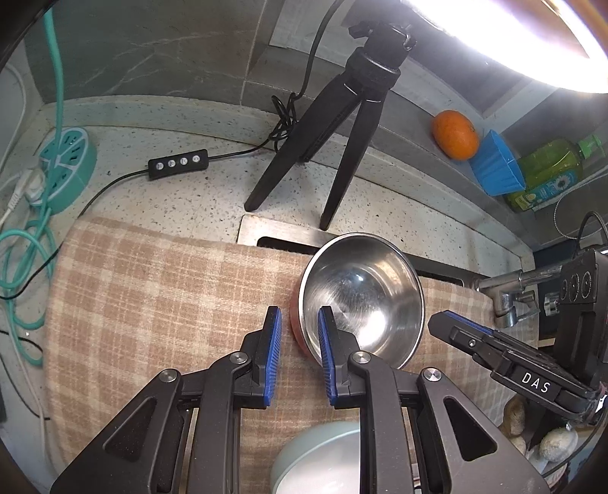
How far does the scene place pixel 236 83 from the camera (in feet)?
0.62

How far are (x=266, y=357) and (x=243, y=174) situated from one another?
0.718ft

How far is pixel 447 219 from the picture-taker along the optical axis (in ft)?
1.15

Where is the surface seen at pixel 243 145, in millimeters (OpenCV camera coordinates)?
(-69, -131, 260)

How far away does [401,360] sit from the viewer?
154mm

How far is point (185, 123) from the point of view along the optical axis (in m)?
0.23

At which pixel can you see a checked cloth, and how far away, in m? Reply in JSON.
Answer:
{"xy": [160, 304], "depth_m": 0.159}

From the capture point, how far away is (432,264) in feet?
0.99

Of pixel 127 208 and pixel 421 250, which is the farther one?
pixel 421 250

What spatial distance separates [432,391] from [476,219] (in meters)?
0.43

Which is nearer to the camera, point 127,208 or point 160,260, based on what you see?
point 160,260

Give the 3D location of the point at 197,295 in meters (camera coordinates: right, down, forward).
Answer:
(-0.081, 0.034, 0.172)

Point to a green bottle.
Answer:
[547,171]

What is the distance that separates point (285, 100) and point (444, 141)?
8.24 inches

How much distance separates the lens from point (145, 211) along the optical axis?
7.99 inches

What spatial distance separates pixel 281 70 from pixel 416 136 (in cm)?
18.7

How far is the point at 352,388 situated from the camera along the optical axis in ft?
0.22

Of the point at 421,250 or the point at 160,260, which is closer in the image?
the point at 160,260

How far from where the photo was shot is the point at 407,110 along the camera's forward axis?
0.877ft
